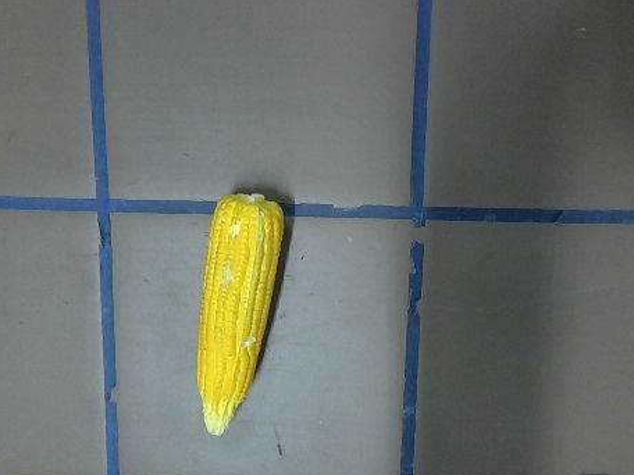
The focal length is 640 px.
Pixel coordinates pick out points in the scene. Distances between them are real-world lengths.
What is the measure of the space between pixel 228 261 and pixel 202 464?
0.610 ft

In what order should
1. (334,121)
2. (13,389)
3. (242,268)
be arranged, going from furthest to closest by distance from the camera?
(13,389)
(334,121)
(242,268)

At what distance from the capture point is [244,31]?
0.465 metres

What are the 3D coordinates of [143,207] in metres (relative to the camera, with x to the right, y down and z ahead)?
(-0.130, -0.022, 0.489)

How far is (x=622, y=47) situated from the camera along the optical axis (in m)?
0.448

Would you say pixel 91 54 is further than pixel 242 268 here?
Yes

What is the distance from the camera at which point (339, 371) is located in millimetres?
495

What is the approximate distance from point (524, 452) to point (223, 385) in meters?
0.239

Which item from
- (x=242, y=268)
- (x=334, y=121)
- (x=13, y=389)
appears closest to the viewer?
(x=242, y=268)

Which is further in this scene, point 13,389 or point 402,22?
point 13,389

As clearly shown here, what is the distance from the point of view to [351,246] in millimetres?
481

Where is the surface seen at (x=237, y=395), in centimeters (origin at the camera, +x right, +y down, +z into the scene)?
(-5.8, 11.5, 46.8)

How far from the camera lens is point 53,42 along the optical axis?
475mm

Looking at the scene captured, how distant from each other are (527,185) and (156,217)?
0.275 m

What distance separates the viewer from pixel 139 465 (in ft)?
1.701

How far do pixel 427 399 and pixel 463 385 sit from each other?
3.0 cm

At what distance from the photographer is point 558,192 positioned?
0.464 meters

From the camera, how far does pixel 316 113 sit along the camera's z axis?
1.539ft

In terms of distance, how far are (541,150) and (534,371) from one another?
0.165 meters

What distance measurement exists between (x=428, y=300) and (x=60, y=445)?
1.048 feet

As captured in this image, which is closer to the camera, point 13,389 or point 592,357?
point 592,357

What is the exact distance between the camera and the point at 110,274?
1.633ft

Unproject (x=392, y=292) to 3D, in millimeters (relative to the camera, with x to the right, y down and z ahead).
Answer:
(57, 41, 483)
